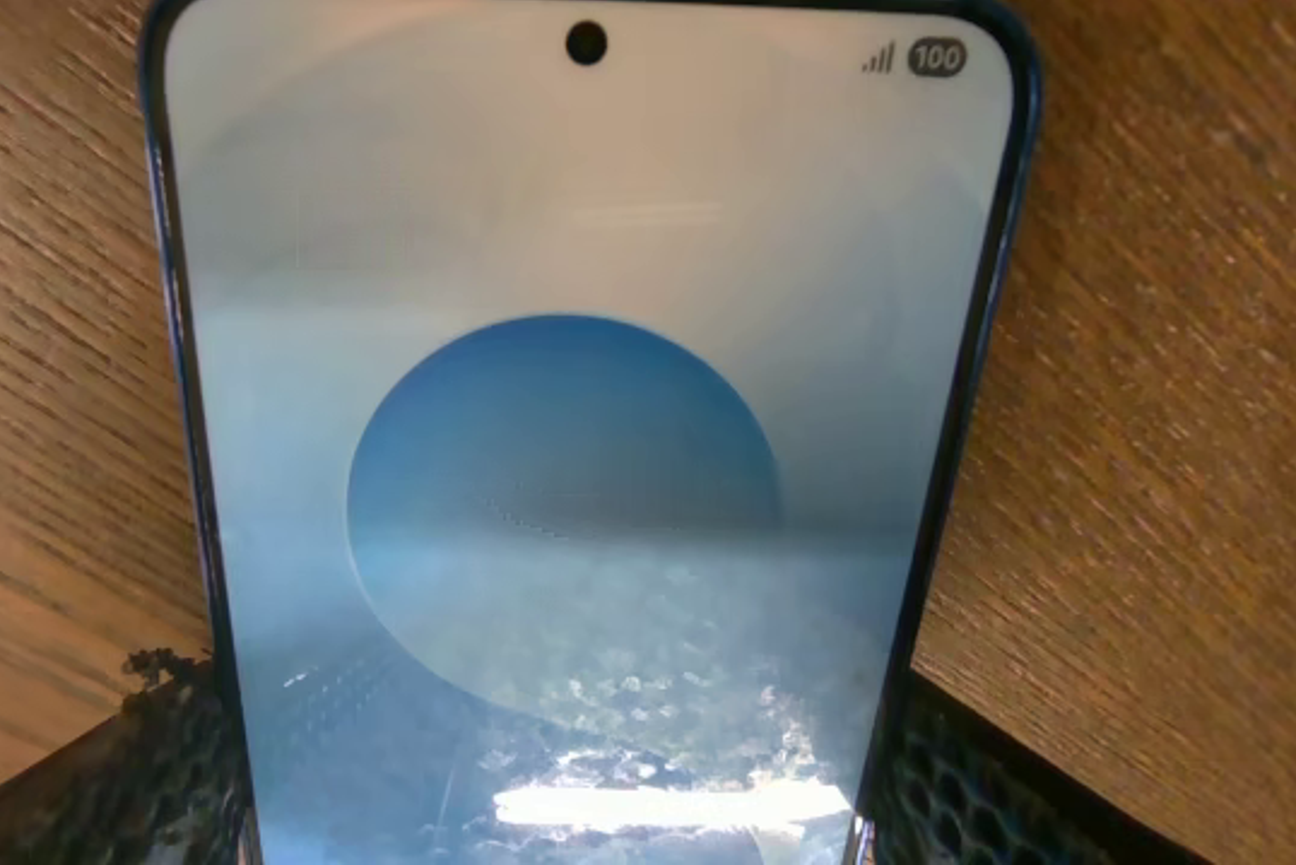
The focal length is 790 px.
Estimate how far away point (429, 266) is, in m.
0.075
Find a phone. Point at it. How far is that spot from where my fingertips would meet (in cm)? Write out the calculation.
Where the fingertips would meet: pixel (563, 710), depth ~ 9.5 cm
Phone: pixel (569, 456), depth ~ 8.1 cm
Forward = object depth - fingertip depth = 8.1 - 9.5 = -1.4 cm
Right of the fingertips ~ 0.1 cm
Down from the fingertips ~ -3.1 cm
Distance = sqrt(forward**2 + right**2 + down**2) = sqrt((-1.4)**2 + 0.1**2 + (-3.1)**2) = 3.4 cm
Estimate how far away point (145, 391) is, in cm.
8.4
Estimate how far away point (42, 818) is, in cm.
6.2
